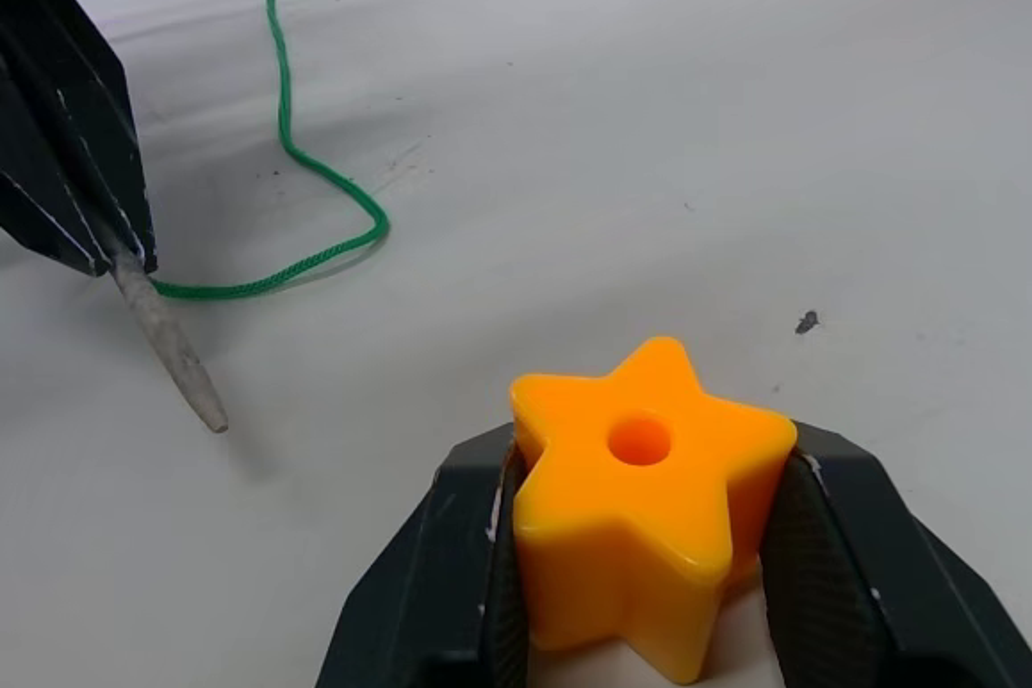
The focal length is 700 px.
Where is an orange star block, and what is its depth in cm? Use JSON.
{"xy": [646, 496], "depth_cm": 7.4}
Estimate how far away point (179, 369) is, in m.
0.11
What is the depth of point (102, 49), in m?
0.12
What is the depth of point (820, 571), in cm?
7.1
